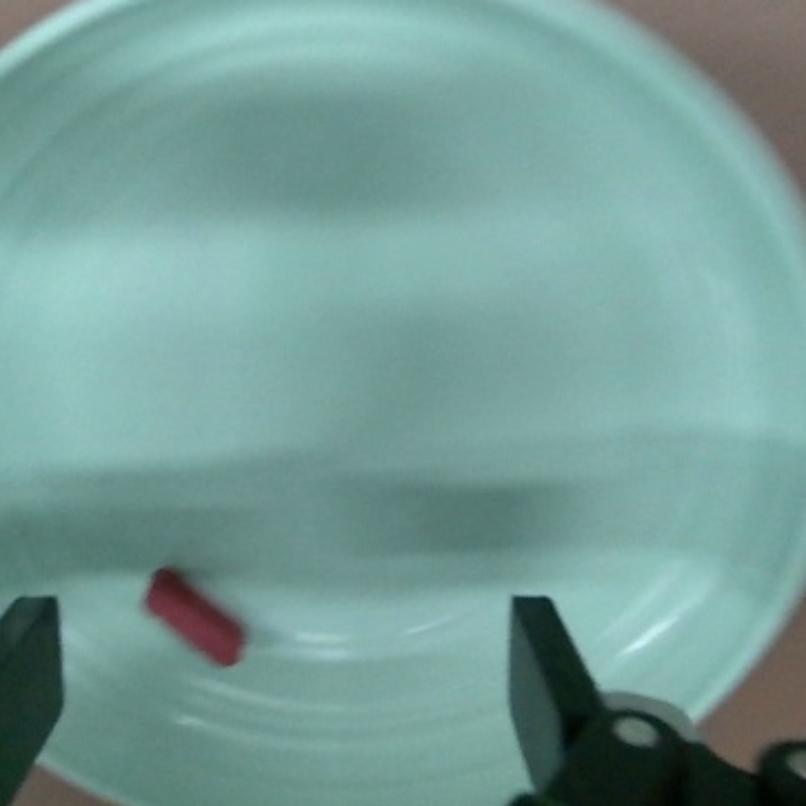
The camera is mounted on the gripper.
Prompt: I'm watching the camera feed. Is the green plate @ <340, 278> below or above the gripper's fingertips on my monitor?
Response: In the image, the green plate @ <340, 278> is above the gripper's fingertips.

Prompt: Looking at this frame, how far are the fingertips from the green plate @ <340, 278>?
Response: About 0.068 m from the green plate @ <340, 278>.

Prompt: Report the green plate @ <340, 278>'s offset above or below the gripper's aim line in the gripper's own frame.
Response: It's 0.065 m up.

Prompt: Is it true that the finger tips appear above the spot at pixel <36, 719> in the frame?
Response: Yes.

